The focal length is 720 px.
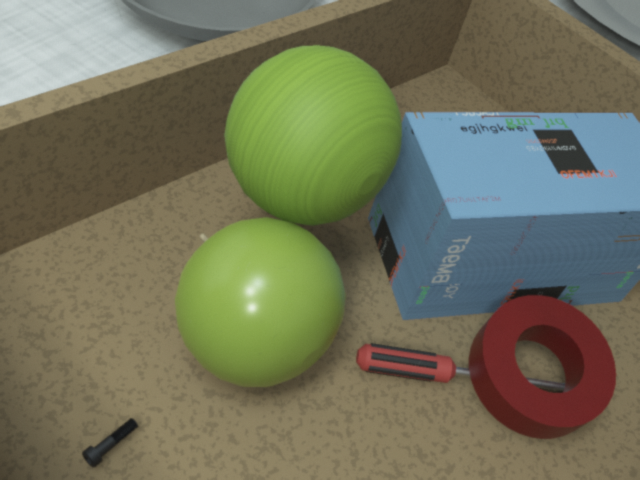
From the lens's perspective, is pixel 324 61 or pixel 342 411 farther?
pixel 342 411

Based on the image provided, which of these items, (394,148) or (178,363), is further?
(178,363)

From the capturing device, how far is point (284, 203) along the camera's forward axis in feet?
0.925

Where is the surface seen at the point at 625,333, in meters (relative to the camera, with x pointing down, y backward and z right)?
(0.049, -0.375, 0.158)

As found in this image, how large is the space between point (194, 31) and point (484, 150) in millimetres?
202

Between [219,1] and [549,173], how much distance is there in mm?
280

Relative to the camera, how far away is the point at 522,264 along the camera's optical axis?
337mm

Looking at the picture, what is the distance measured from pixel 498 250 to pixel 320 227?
0.100 metres

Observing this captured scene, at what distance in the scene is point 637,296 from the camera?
39.4cm

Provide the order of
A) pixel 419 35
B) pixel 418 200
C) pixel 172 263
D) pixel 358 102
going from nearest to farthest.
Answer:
pixel 358 102 → pixel 418 200 → pixel 172 263 → pixel 419 35

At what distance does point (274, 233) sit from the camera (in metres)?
0.282

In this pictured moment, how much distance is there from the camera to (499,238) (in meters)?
0.316

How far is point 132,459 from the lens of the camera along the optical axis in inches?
11.19

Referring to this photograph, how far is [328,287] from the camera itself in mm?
281

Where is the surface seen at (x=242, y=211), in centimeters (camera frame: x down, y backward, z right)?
(-1.5, -38.0, -4.1)

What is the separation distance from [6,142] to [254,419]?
6.00 inches

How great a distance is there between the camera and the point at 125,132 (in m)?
0.335
